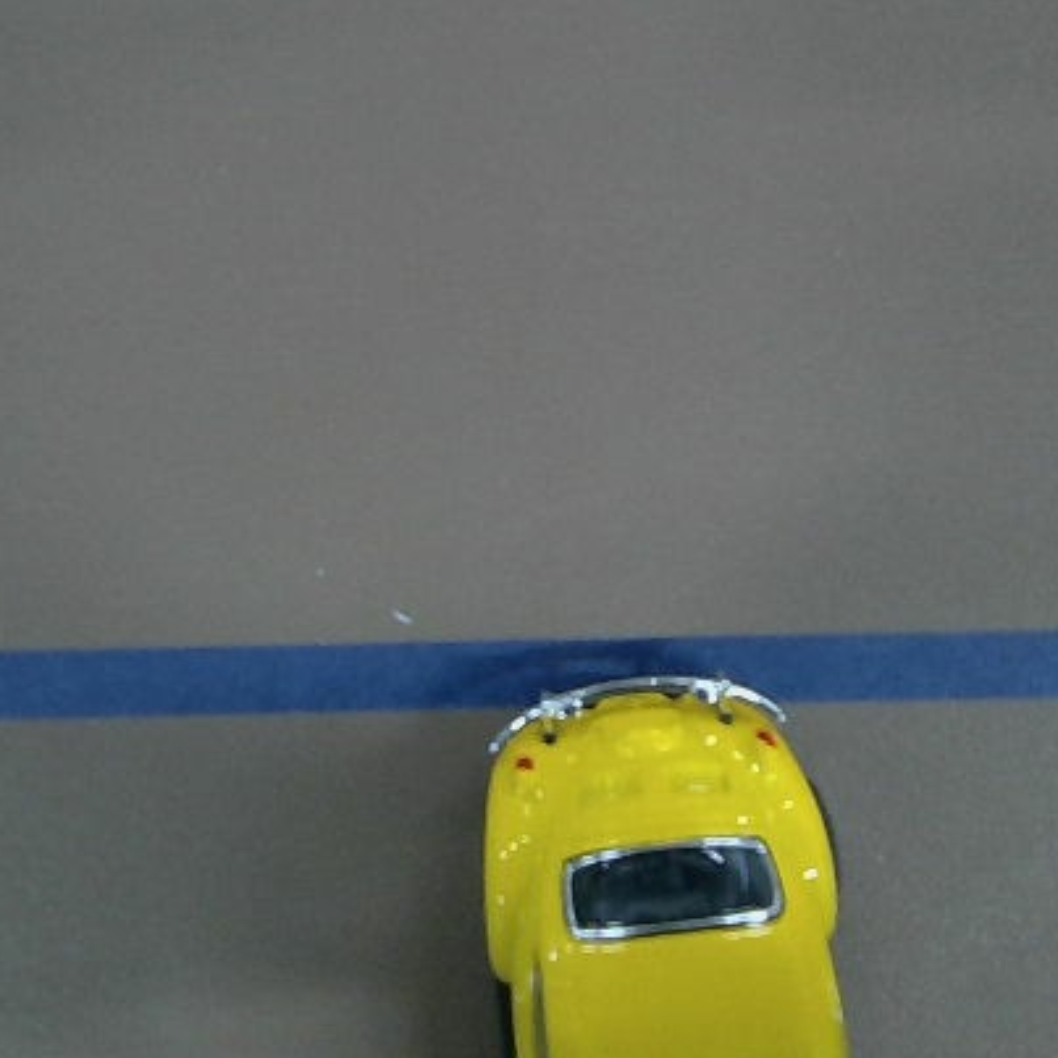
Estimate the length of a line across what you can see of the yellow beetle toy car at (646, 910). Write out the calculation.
Actual span ≈ 4.1 cm
Edges: (485, 923), (836, 895)
Apparent span = √((836 - 485)² + (923 - 895)²) = 352 px
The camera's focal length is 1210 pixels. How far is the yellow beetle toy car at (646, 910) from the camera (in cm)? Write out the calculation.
Depth = focal length · actual span / apparent span = 1210 · 4.1 / 352 = 14.1 cm
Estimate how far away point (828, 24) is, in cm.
19.5
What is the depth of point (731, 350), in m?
0.190
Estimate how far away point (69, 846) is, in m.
0.182
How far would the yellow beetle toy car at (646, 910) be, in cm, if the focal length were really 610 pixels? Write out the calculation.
Depth = focal length · actual span / apparent span = 610 · 4.1 / 352 = 7.1 cm
